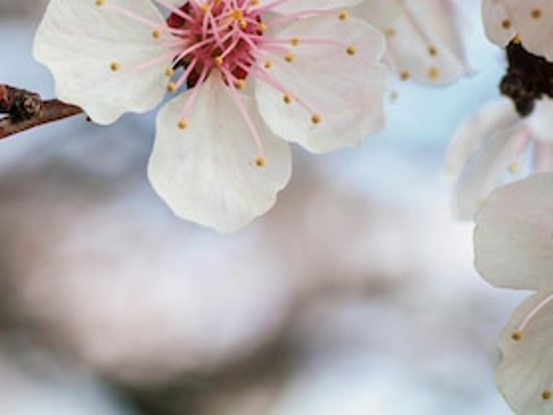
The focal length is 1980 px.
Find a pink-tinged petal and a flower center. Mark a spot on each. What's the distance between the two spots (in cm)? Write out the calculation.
Pink-tinged petal: pixel (215, 157), depth ≈ 15.6 cm
Flower center: pixel (217, 38), depth ≈ 15.9 cm
Offset across the image ≈ 0.9 cm
Depth offset = 15.9 - 15.6 = 0.3 cm
Straight-line distance = √(offset across the image² + depth offset²) = √(0.9² + 0.3²) = 0.9 cm
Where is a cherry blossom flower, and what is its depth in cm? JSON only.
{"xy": [225, 32], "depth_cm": 15.9}
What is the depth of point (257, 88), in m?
0.16
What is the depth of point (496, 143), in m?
0.19
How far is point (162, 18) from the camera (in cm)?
15.8
